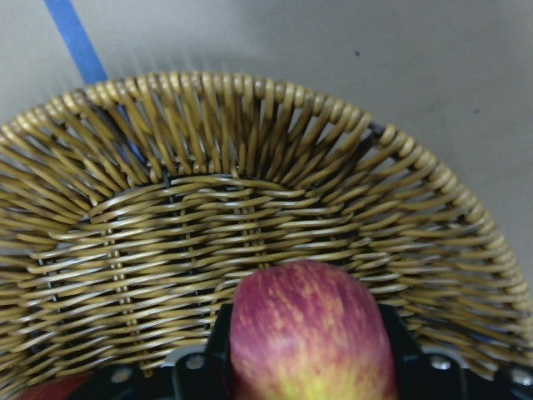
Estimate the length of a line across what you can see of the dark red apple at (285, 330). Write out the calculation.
Physical span ≈ 4.7 cm
Edge pixels: (231, 330), (385, 330)
Span in pixels = 385 − 231 = 154 px
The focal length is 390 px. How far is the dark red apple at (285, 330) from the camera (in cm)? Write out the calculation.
Distance from the camera = focal length × physical span ÷ span in pixels = 390 × 4.7 ÷ 154 = 11.9 cm
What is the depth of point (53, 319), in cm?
18.1
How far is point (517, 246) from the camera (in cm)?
18.4
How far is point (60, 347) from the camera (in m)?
0.18
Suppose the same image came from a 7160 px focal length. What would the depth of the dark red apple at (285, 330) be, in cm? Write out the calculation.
Distance from the camera = focal length × physical span ÷ span in pixels = 7160 × 4.7 ÷ 154 = 218.5 cm
